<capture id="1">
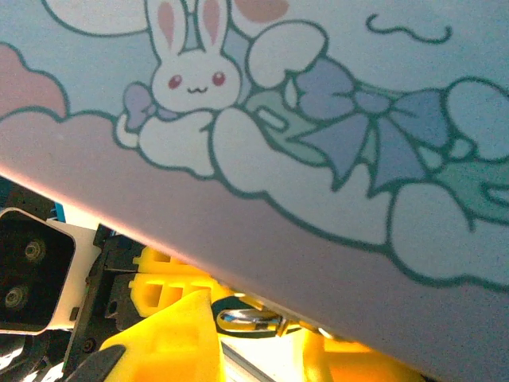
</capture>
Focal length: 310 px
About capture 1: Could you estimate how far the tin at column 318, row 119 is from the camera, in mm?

57 mm

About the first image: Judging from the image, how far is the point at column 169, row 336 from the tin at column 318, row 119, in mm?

54 mm

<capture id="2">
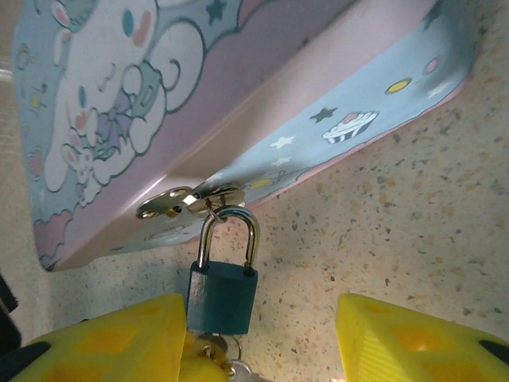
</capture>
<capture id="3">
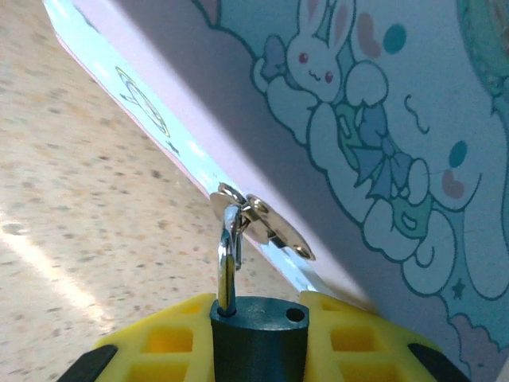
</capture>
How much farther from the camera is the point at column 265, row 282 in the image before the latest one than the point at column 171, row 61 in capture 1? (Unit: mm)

88 mm

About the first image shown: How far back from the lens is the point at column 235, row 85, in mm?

60 mm

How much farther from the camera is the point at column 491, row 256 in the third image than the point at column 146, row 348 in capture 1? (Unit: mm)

27 mm

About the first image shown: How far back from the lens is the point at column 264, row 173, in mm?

57 mm

